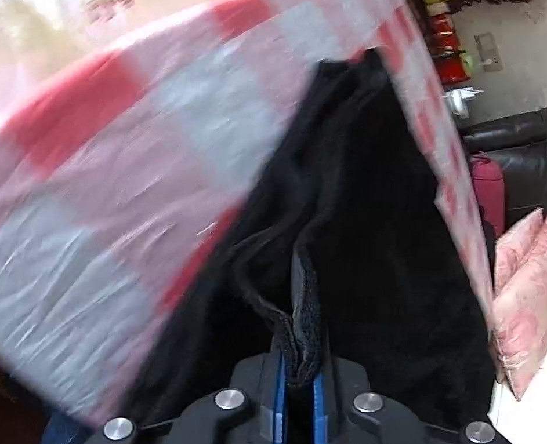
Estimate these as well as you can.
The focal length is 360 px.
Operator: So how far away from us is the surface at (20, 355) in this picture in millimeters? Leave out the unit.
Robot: 76
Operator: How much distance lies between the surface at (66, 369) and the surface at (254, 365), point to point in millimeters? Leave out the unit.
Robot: 57
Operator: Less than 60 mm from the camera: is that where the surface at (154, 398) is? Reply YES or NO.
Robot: NO.
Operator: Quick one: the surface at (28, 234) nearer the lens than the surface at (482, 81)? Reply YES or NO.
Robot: YES.
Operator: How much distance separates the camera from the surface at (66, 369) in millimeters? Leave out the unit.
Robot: 85
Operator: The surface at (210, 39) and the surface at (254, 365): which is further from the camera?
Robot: surface at (210, 39)
